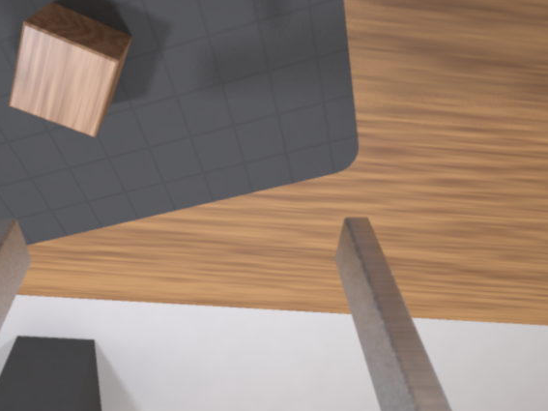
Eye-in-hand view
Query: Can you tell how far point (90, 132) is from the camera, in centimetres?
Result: 19.2 cm
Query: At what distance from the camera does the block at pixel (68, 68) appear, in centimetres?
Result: 17.3 cm
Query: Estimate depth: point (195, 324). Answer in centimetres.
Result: 141.6 cm
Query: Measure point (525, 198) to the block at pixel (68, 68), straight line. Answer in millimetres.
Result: 279 mm
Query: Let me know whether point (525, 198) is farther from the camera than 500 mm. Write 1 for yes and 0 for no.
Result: 0
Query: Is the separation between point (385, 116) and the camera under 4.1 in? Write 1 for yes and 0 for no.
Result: 0
